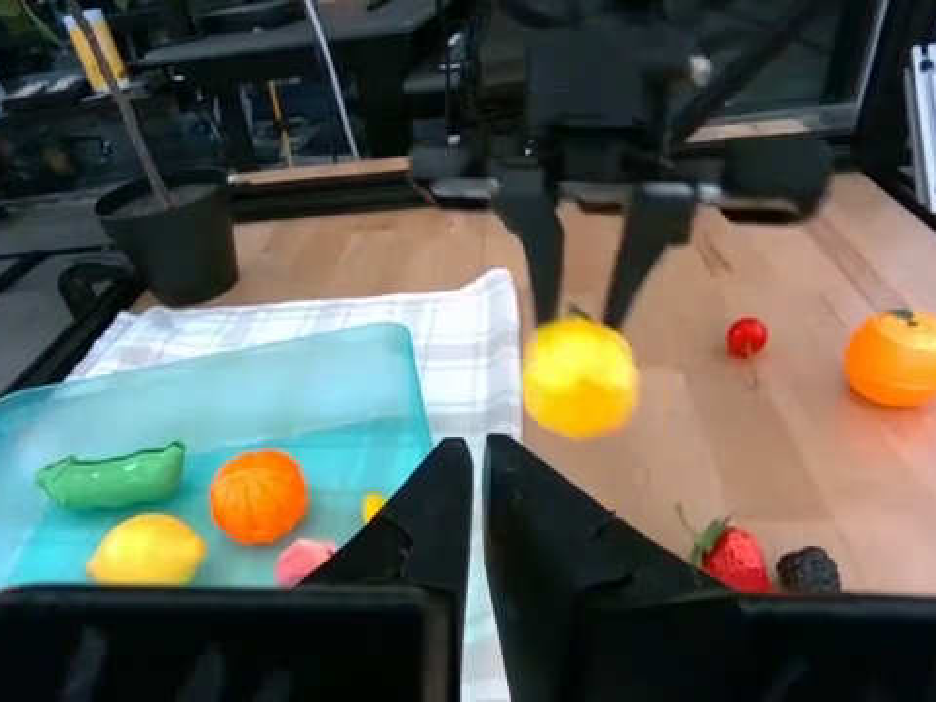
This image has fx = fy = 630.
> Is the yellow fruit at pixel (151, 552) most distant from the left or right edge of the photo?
right
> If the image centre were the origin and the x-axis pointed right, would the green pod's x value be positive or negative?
negative
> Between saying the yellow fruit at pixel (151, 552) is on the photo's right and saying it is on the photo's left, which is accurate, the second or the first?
the second
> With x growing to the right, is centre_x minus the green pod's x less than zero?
no
